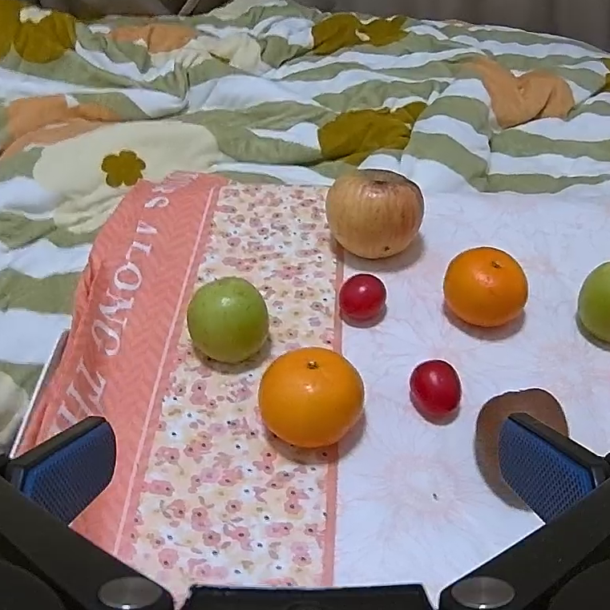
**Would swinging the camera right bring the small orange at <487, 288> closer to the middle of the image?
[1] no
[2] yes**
2

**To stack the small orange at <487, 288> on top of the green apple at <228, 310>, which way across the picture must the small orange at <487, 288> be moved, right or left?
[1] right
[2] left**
2

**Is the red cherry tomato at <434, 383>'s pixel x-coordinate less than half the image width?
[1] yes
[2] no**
2

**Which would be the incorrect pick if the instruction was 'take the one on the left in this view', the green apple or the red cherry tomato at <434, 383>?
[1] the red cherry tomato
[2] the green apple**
1

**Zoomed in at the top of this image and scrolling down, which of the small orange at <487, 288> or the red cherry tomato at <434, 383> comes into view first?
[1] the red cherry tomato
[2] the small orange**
2

